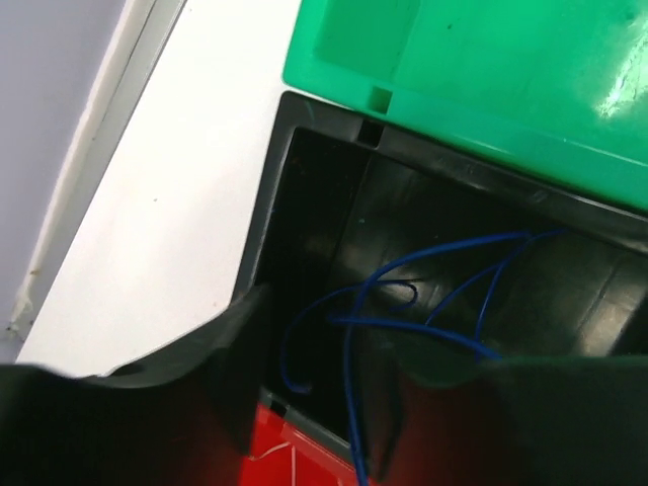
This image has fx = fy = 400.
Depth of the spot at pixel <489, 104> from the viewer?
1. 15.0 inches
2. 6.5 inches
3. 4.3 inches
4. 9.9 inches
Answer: 2.
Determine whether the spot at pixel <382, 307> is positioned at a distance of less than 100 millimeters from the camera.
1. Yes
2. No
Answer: 2.
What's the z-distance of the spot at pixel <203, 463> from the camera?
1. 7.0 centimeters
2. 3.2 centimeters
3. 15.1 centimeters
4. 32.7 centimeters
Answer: 1.
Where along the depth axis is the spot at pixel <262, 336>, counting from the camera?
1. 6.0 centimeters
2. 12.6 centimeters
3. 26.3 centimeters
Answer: 2.
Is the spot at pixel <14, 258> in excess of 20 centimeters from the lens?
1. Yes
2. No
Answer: 1.
